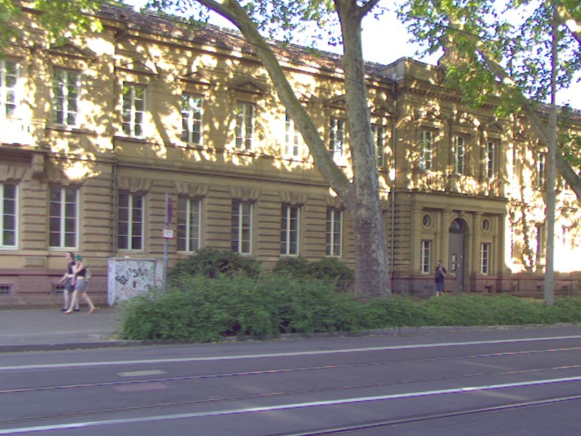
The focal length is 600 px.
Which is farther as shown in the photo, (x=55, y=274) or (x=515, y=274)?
(x=515, y=274)

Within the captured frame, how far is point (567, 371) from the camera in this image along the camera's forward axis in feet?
29.3

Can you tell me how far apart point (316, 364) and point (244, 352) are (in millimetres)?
1662

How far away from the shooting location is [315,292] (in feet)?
47.2

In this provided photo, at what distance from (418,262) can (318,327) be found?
18527 mm

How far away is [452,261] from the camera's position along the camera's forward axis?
107ft

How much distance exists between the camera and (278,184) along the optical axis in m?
27.2

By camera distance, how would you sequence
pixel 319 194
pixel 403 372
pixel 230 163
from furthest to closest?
1. pixel 319 194
2. pixel 230 163
3. pixel 403 372

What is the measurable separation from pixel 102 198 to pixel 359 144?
10945 millimetres

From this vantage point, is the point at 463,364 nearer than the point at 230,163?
Yes

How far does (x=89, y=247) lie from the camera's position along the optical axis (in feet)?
71.8

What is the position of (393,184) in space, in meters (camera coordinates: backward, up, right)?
(-30.40, 1.54, 5.01)

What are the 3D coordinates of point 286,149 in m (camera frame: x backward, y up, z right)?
(-27.86, 2.97, -0.23)

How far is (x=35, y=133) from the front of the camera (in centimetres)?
2036

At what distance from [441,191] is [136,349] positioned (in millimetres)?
23918

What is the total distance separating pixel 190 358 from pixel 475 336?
23.2ft

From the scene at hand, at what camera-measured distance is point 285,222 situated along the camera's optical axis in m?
27.7

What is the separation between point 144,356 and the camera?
9284 millimetres

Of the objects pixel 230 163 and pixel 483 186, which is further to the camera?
pixel 483 186

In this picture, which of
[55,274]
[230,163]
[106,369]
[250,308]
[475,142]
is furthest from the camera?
[475,142]

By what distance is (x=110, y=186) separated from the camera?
2272 centimetres

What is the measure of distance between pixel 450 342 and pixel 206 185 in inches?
594

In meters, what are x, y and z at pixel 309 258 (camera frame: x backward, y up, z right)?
(-25.77, -1.66, 0.77)
